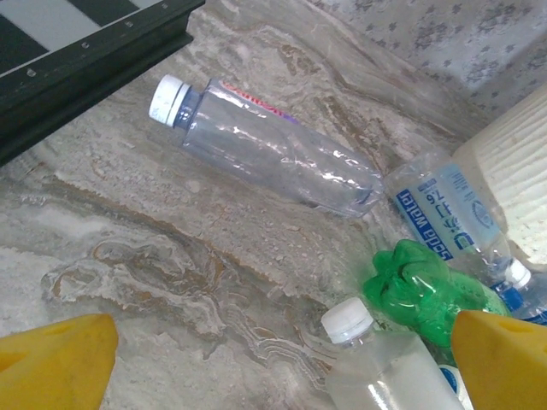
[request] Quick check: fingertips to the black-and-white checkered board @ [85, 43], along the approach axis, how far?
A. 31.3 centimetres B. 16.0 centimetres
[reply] B.
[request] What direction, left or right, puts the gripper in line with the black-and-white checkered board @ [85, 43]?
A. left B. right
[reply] A.
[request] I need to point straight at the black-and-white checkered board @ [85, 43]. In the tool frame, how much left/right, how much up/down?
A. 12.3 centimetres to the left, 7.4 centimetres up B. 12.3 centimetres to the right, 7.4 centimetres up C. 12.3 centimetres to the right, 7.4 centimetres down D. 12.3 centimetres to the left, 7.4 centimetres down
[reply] A.
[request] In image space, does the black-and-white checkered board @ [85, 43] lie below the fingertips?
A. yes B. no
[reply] B.
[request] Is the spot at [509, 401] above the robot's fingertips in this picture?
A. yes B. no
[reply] B.
